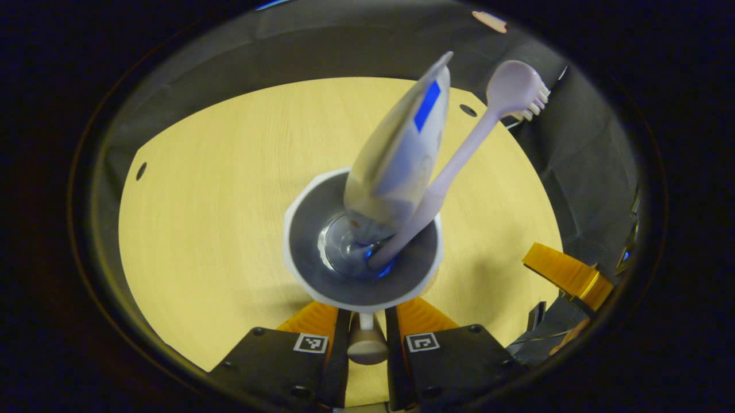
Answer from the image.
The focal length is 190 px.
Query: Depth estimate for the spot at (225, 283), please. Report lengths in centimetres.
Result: Depth: 19.2 centimetres.
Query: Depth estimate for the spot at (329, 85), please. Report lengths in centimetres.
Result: Depth: 36.1 centimetres.
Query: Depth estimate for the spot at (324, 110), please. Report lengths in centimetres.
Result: Depth: 32.6 centimetres.
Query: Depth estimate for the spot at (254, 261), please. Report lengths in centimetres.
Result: Depth: 21.7 centimetres.
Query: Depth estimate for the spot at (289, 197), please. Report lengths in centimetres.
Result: Depth: 25.7 centimetres.
